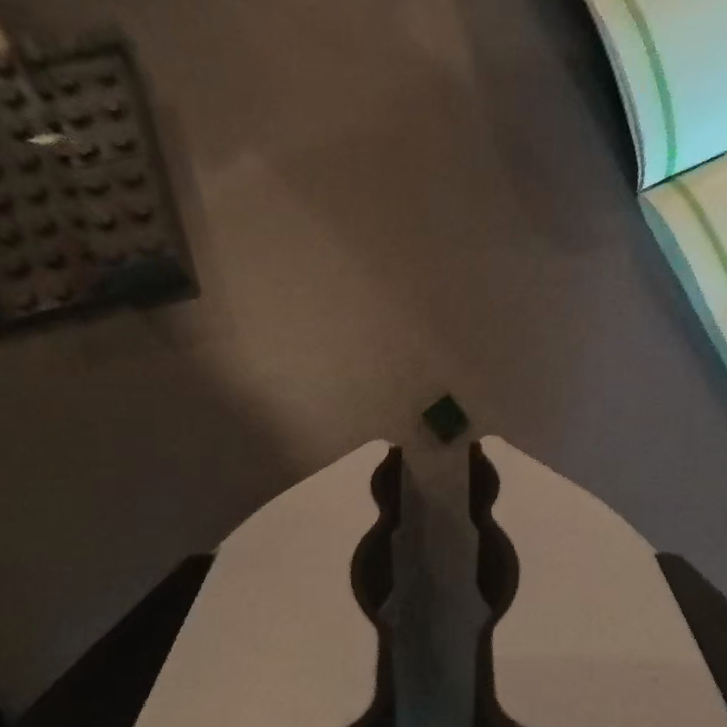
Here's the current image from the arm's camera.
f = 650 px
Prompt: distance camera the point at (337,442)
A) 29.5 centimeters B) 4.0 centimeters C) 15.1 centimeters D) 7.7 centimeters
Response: C) 15.1 centimeters

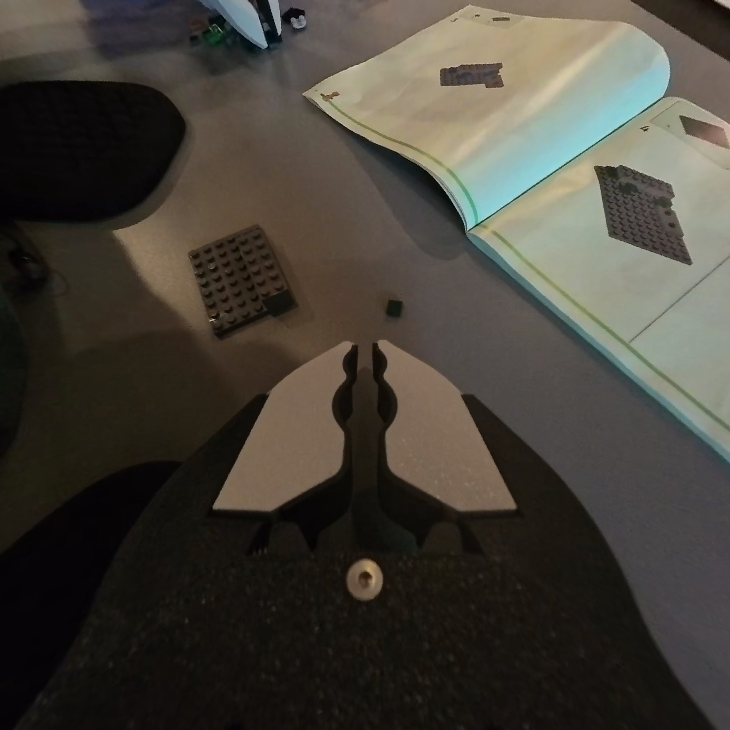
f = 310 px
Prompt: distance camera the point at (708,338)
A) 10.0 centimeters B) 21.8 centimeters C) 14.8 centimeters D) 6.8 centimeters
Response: C) 14.8 centimeters

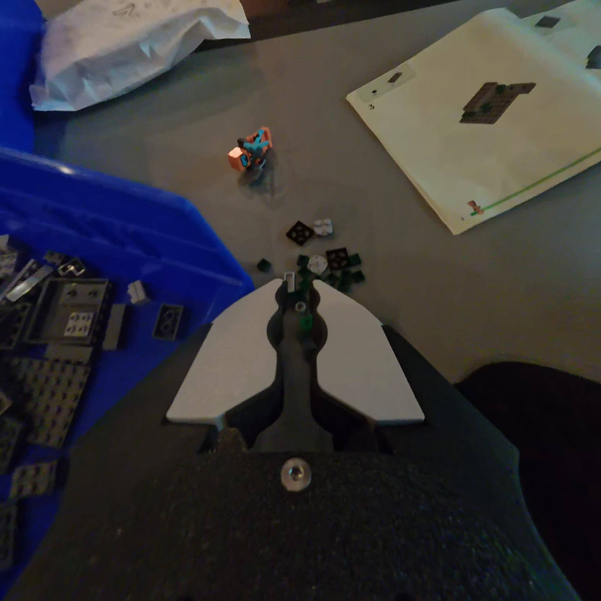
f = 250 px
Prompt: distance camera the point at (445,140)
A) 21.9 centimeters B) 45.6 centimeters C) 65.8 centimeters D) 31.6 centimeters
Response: A) 21.9 centimeters

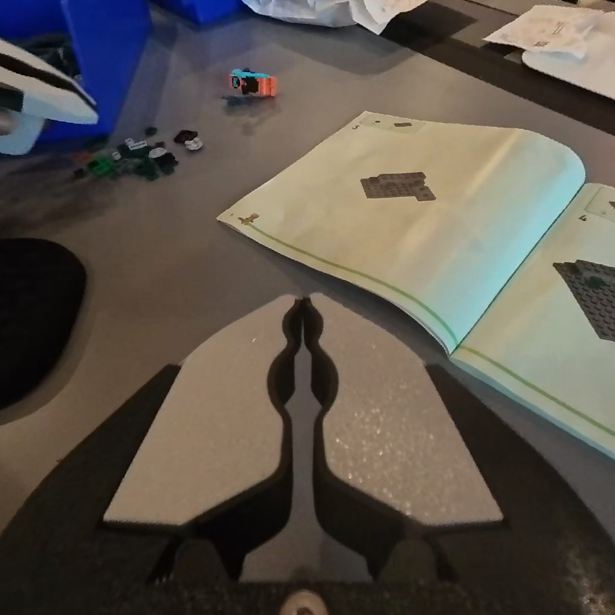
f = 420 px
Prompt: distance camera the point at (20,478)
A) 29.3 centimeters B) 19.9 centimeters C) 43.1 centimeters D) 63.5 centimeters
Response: B) 19.9 centimeters

